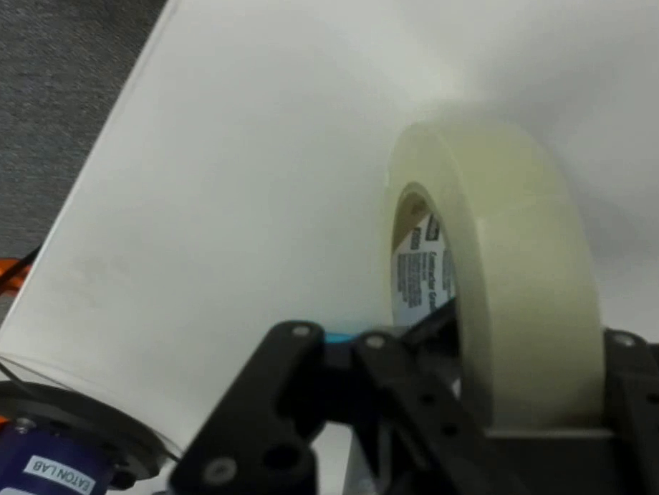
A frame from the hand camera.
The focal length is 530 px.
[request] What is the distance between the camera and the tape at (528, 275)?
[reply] about 4.4 inches
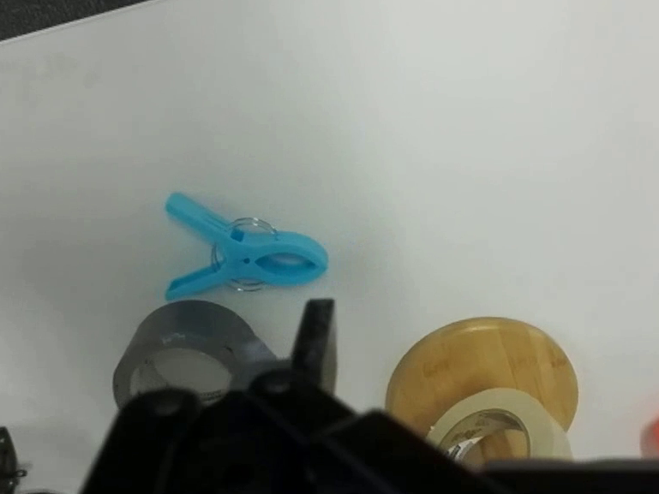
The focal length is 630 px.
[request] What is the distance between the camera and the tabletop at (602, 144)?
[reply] about 17.8 inches
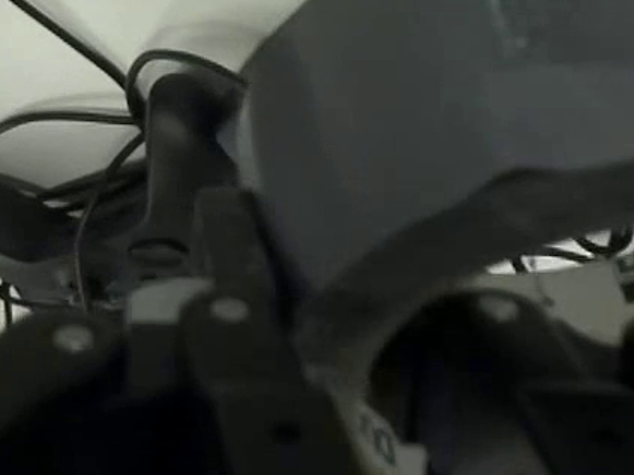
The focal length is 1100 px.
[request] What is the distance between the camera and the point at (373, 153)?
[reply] about 5.2 inches
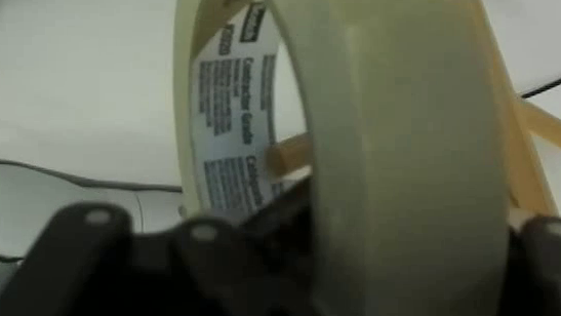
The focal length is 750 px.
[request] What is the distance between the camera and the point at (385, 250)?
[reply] about 4.9 inches
